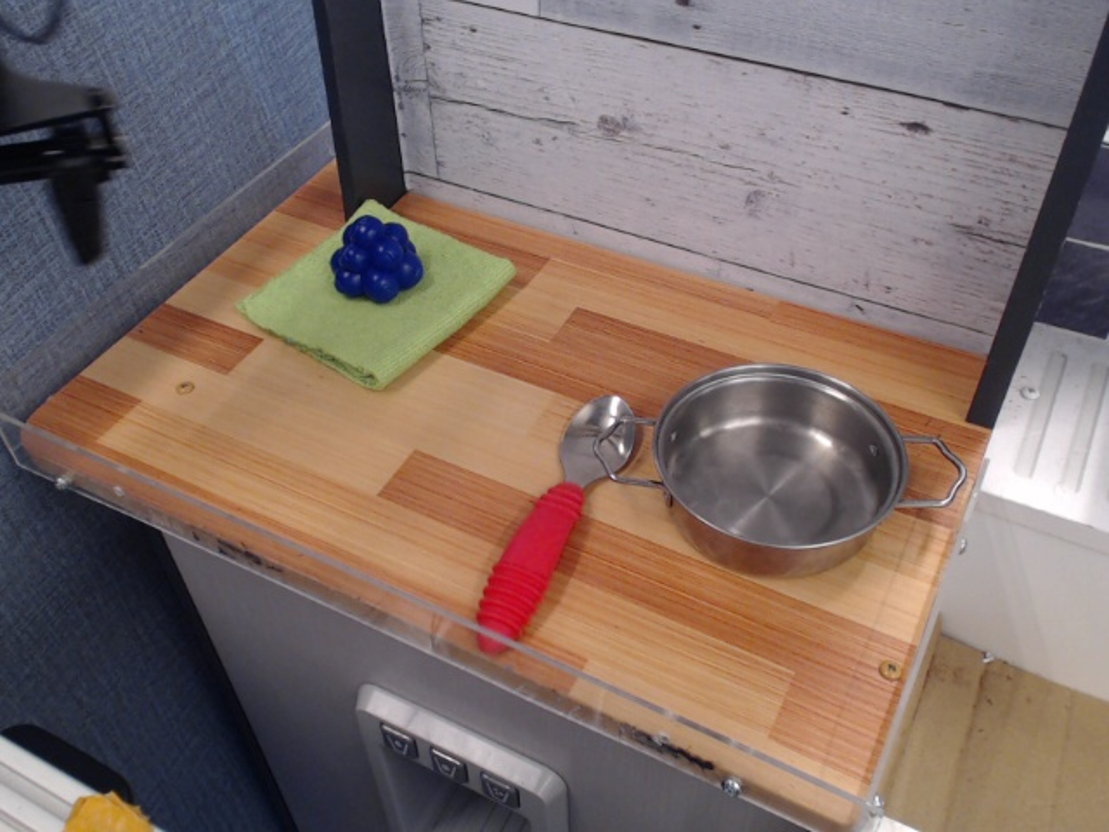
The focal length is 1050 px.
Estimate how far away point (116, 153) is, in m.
0.39
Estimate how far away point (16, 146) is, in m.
0.38
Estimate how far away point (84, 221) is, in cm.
39.4
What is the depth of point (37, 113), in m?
0.36
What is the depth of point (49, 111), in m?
0.37
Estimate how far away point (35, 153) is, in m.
0.38
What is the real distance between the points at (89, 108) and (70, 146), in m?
0.02
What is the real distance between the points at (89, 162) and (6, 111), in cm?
3.0
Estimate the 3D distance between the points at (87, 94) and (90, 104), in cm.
0.6
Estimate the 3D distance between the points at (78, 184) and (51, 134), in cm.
2.4
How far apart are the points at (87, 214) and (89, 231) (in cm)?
0.9
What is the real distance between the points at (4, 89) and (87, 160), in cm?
3.7
